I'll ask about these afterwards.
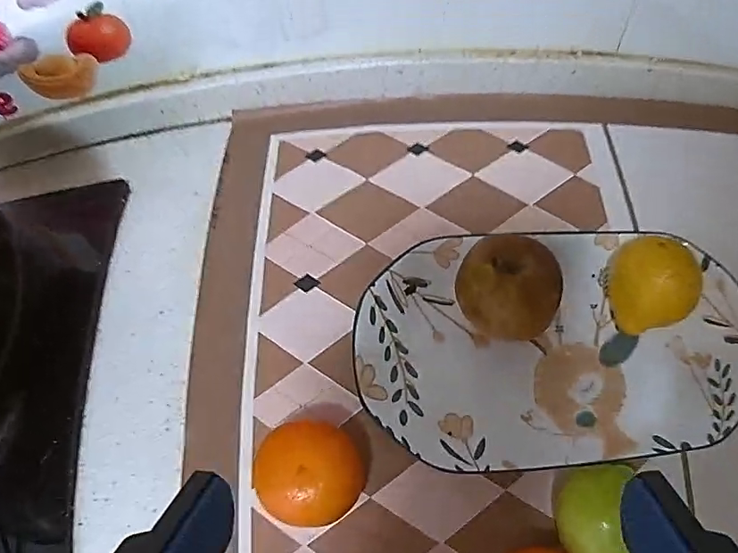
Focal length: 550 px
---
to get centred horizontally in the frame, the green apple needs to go left.
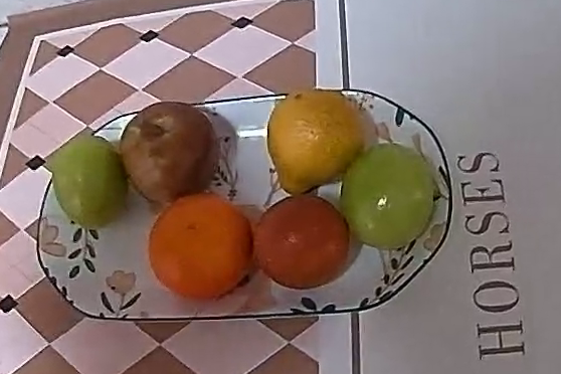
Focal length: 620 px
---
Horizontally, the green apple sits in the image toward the right.
